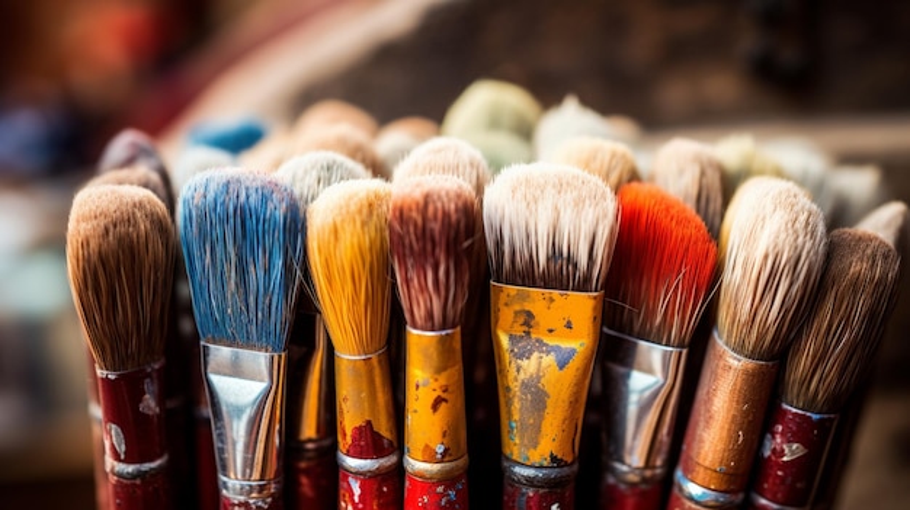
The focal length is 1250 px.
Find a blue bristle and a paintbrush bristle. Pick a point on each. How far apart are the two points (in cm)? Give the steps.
Blue bristle: at (242, 257), depth ≈ 26.3 cm
Paintbrush bristle: at (768, 266), depth ≈ 26.0 cm
Difference across the image ≈ 11.0 cm
Depth difference = 26.3 - 26.0 = 0.3 cm
Total distance = √(difference across the image² + depth difference²) = √(11.0² + 0.3²) = 11.0 cm
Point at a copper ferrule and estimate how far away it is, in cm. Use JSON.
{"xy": [542, 369], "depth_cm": 26.6}
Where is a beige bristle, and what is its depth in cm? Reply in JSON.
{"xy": [121, 273], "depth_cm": 26.1}
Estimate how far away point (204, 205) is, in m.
0.261
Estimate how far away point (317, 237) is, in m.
0.259
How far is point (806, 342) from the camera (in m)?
0.268
